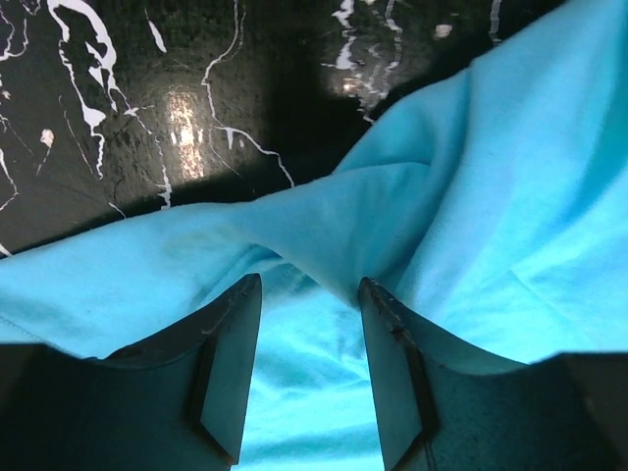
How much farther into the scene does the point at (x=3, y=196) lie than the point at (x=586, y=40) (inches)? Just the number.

1.5

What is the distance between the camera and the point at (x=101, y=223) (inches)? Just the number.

6.4

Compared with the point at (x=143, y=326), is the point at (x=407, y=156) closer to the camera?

Yes.

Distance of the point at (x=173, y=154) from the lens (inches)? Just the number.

6.0

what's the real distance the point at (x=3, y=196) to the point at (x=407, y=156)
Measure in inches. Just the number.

6.5

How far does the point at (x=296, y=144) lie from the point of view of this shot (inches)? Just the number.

6.0

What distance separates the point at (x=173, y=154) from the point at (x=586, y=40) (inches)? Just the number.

5.8

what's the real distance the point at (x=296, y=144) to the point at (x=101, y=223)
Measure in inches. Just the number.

3.6

